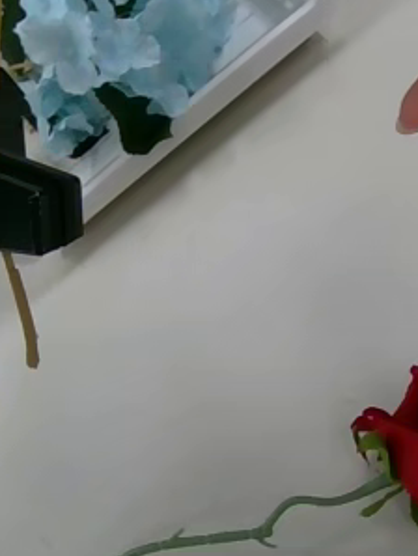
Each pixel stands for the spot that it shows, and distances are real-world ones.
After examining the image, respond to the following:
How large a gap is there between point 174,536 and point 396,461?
0.584 feet

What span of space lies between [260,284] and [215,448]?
0.125 m

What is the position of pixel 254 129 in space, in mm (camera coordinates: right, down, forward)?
(40, -124, 635)

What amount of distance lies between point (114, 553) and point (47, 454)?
12.0 centimetres

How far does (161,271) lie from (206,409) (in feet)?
0.499

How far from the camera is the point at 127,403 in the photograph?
0.531m

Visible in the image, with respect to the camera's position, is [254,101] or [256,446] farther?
[254,101]

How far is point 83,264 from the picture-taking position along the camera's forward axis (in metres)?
0.674

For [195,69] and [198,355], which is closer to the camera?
[198,355]

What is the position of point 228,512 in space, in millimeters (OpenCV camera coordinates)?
(11, 138, 422)

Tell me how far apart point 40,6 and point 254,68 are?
172 millimetres

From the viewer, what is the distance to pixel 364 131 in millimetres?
549

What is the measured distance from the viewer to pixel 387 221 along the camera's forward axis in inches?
18.95

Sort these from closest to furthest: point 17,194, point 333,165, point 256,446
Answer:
point 17,194, point 256,446, point 333,165

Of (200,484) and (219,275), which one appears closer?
(200,484)

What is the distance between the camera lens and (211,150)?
2.150ft

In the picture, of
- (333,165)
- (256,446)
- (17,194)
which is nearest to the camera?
(17,194)

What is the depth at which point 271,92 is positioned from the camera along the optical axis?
2.143 feet

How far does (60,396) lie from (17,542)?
116mm

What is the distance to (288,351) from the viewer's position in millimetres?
467

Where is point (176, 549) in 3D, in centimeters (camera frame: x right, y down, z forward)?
(-2.0, 16.3, 42.9)

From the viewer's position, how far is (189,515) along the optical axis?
0.438 meters

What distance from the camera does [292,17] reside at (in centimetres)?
62.1
